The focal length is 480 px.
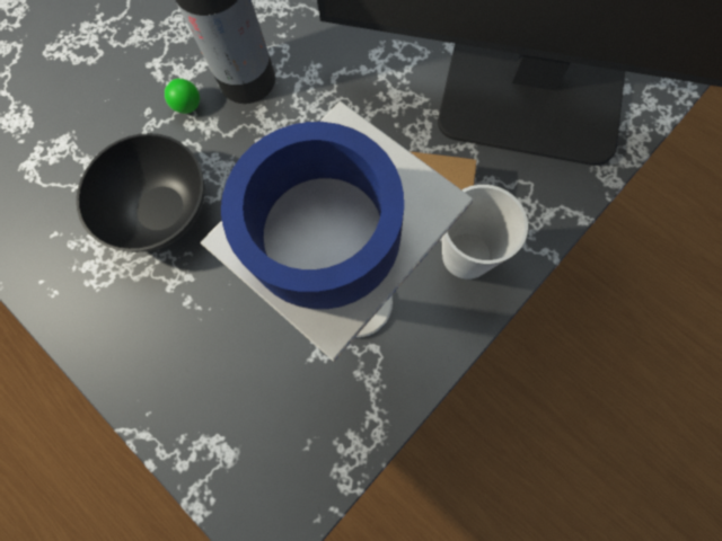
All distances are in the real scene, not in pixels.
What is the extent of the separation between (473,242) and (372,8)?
28.8 centimetres

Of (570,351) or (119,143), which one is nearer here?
(119,143)

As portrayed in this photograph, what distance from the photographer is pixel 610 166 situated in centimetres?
59.0

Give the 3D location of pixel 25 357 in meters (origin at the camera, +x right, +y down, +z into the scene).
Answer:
(-0.865, 0.225, 1.241)

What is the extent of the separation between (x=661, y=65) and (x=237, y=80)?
482 mm

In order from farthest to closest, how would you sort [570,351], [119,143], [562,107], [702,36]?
[570,351] → [562,107] → [119,143] → [702,36]

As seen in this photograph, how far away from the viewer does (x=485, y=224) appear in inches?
21.21

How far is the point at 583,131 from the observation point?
593 millimetres

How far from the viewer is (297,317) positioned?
0.293m

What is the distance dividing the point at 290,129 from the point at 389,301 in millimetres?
307

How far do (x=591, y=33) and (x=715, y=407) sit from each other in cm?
104.0

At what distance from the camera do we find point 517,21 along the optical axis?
1.677 ft

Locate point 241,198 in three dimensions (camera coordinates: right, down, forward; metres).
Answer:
(-0.065, -0.039, 0.263)

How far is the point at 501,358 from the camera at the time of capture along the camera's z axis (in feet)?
3.895

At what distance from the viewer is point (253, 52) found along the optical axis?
22.20 inches

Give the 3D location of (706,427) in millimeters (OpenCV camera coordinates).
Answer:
(807, 367, 1124)

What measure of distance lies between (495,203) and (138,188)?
1.420ft

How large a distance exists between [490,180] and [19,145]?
0.613 meters

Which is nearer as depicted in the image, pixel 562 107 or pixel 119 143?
pixel 119 143

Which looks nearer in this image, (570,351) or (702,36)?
(702,36)

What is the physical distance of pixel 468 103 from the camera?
2.005ft

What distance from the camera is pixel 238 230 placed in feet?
0.847

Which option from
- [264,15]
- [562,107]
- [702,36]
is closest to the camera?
[702,36]
